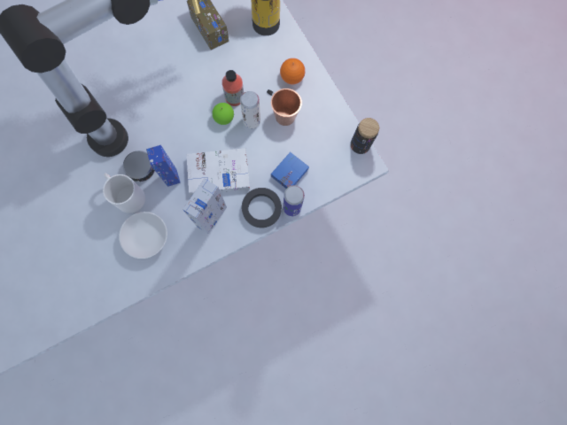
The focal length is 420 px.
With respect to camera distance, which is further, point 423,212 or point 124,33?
point 423,212

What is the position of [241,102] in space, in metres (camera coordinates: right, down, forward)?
(-0.114, -0.299, 1.151)

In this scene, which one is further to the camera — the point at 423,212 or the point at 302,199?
the point at 423,212

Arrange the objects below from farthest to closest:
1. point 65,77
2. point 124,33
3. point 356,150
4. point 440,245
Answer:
point 440,245
point 124,33
point 356,150
point 65,77

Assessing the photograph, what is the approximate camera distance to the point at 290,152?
1.234 meters

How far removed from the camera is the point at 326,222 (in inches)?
74.14

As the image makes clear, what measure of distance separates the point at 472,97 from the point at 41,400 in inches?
90.98

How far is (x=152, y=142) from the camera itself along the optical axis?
1.258 metres

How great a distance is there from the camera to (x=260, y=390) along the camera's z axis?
67.36 inches

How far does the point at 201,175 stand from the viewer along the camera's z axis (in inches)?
47.69

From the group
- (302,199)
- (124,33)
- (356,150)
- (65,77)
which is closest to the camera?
(65,77)

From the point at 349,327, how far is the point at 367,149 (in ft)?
2.831

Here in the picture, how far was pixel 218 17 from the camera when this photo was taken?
1.279 m

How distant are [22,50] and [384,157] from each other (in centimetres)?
152.0

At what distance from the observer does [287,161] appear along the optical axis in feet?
4.027

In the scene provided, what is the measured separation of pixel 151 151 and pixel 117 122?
0.837 ft

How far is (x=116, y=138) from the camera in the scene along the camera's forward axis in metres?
1.221

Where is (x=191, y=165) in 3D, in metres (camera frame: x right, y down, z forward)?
(-0.263, -0.136, 1.218)

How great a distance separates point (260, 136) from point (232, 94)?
0.147 m

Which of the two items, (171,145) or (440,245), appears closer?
(171,145)

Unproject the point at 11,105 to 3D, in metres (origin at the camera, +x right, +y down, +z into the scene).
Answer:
(-0.819, -0.321, 1.275)

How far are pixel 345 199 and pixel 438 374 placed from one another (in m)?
0.826

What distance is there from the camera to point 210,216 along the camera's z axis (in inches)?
43.57
